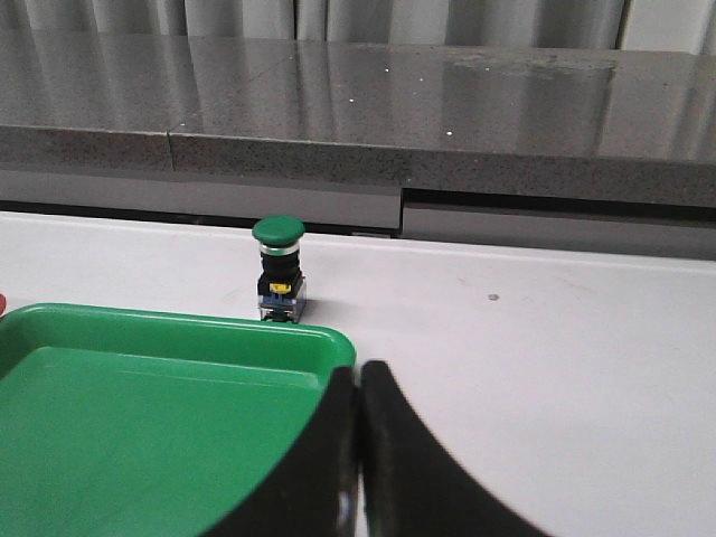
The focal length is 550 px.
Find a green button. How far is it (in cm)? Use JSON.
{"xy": [282, 229], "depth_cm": 39.9}
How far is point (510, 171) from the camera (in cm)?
49.4
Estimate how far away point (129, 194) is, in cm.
57.2
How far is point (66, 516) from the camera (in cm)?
28.0
